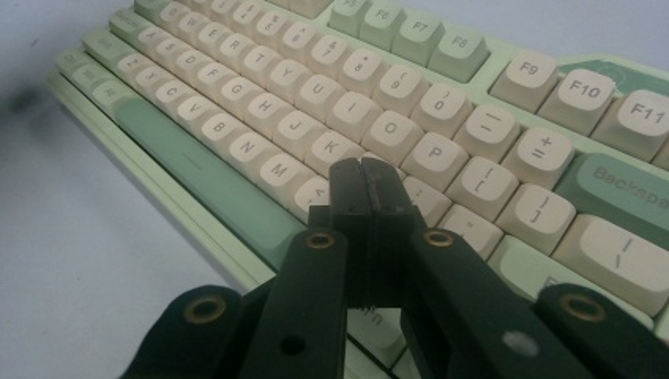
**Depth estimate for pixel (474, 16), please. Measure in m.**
0.199m

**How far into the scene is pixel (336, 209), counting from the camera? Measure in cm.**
8.1cm

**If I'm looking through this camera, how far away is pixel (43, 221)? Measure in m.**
0.174m

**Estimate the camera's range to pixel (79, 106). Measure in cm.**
17.8cm

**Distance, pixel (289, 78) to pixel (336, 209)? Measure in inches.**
3.5in

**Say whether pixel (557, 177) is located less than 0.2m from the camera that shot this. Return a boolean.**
true

